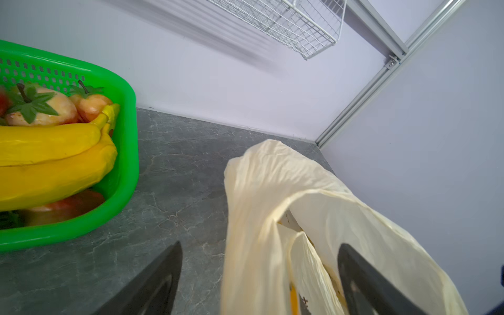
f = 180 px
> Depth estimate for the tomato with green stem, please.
Estimated at 263 millimetres.
